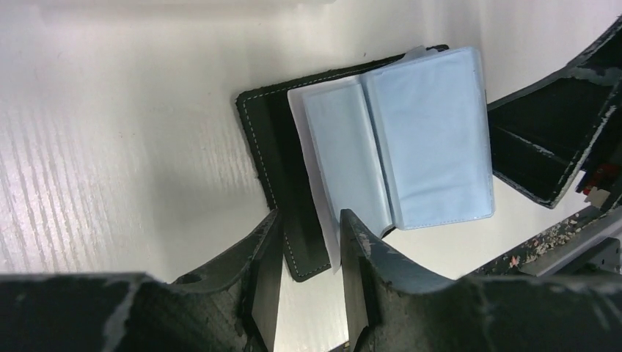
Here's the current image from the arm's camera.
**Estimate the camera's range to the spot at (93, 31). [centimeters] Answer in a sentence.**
The range from the camera to the spot at (93, 31) is 12.2 centimetres.

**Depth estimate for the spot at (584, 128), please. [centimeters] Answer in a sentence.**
The photo places the spot at (584, 128) at a depth of 14.3 centimetres.

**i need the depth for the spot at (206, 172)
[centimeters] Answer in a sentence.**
The photo places the spot at (206, 172) at a depth of 14.7 centimetres.

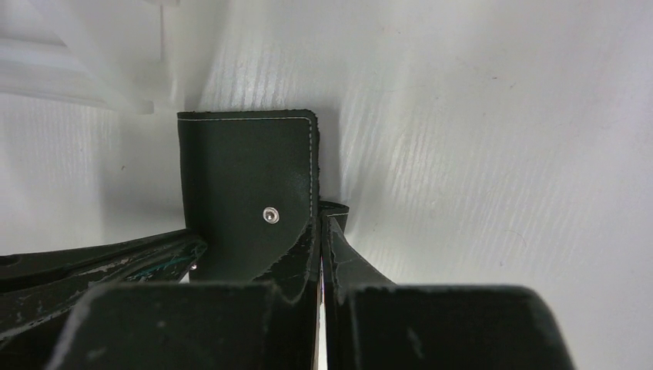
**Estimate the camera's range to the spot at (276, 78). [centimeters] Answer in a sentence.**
The range from the camera to the spot at (276, 78) is 17.1 centimetres.

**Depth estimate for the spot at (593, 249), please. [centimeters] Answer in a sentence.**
The photo places the spot at (593, 249) at a depth of 17.9 centimetres.

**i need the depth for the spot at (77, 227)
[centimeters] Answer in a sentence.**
The photo places the spot at (77, 227) at a depth of 20.7 centimetres.

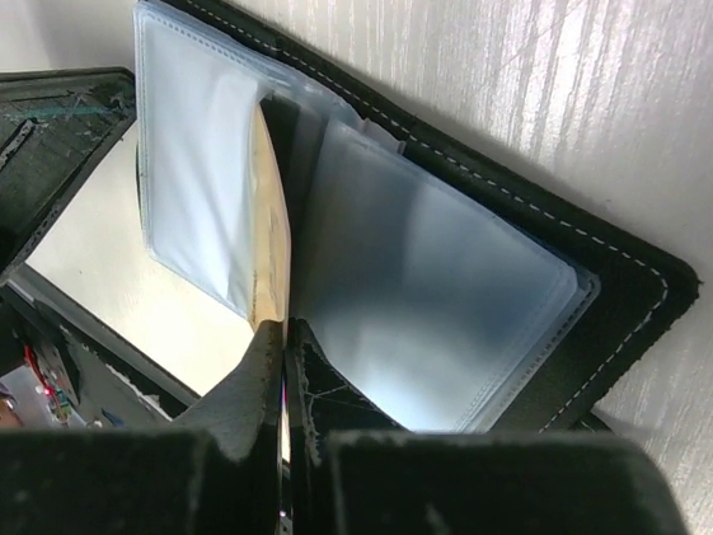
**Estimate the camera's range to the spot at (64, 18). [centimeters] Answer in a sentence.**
The range from the camera to the spot at (64, 18) is 19.4 centimetres.

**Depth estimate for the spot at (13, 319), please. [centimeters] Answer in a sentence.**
The photo places the spot at (13, 319) at a depth of 43.0 centimetres.

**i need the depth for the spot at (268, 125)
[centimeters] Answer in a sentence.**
The photo places the spot at (268, 125) at a depth of 13.6 centimetres.

